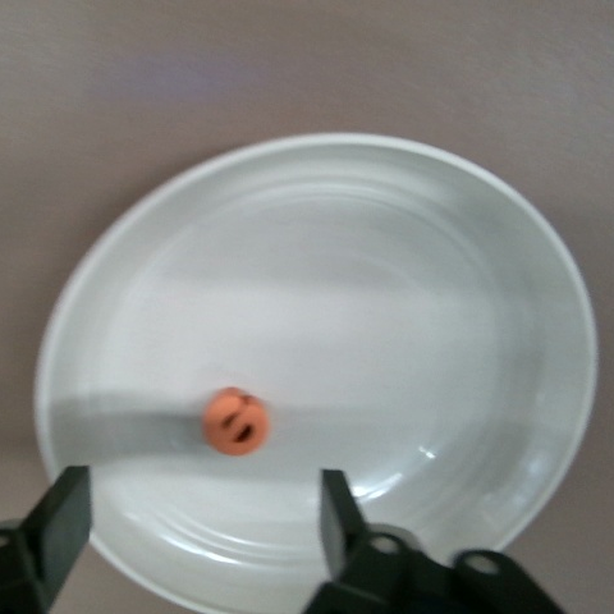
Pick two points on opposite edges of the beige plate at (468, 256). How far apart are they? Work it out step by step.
True size: about 19.2 cm
Edge pixels: (42, 452), (584, 283)
Apparent size = sqrt((584 - 42)^2 + (452 - 283)^2) = 568 px
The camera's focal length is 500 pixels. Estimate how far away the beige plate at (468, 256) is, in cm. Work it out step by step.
Distance from the camera = focal length * true size / apparent size = 500 * 19.2 / 568 = 16.9 cm
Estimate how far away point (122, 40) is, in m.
0.154
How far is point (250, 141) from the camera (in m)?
0.166
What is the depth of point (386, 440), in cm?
20.3
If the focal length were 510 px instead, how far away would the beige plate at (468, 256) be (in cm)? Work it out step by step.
Distance from the camera = focal length * true size / apparent size = 510 * 19.2 / 568 = 17.2 cm
